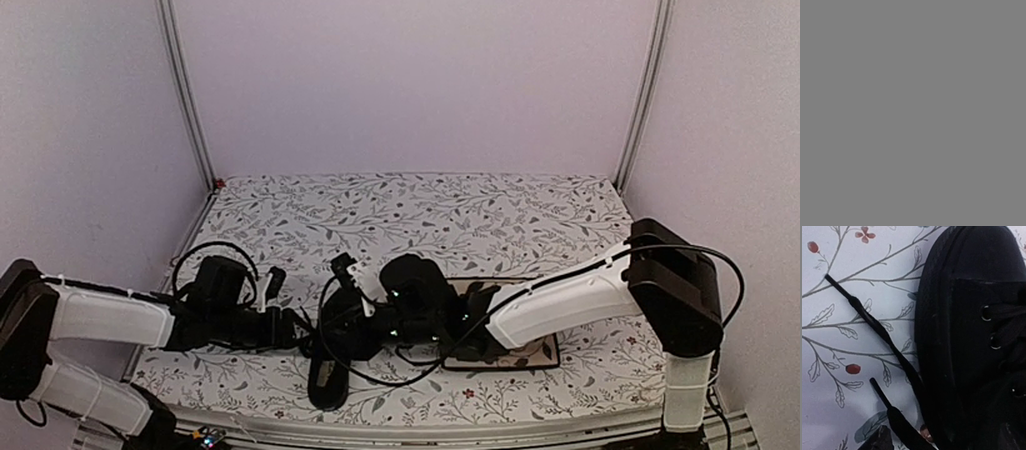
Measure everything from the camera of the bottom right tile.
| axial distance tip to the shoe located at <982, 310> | 39 mm. |
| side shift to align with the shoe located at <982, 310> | Right by 20 mm. |
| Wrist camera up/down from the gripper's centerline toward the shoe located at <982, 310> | Up. |
